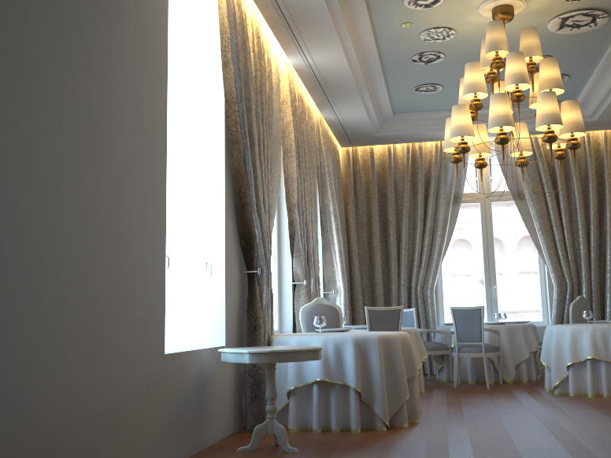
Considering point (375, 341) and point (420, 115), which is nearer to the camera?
point (375, 341)

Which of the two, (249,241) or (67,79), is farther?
(249,241)

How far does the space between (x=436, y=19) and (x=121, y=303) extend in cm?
532

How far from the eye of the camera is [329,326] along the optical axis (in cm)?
804

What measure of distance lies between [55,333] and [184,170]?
10.3 feet

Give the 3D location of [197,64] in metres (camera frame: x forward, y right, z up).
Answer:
(6.50, -1.01, 1.54)

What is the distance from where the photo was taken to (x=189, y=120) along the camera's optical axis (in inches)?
254

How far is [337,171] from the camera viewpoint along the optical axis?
39.0ft

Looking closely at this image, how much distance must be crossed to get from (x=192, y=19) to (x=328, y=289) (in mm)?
5830

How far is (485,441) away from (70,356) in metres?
3.42

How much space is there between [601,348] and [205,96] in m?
5.47

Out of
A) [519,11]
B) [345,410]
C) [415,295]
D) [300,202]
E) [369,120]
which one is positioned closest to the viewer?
[345,410]

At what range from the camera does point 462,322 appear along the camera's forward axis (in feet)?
31.9

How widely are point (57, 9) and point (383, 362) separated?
161 inches

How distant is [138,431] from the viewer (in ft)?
14.2

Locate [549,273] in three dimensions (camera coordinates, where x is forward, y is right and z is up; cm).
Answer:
(1197, 419, -76)

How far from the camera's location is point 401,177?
1264cm

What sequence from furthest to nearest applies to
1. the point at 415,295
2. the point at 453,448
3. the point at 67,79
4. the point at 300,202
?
the point at 415,295 → the point at 300,202 → the point at 453,448 → the point at 67,79

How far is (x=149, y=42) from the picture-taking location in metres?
4.75

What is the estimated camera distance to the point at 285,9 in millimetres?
6950

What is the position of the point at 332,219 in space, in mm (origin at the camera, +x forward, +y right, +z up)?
(10999, 429, 157)

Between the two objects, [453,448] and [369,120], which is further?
[369,120]

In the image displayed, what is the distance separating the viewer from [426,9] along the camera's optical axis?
7548 millimetres
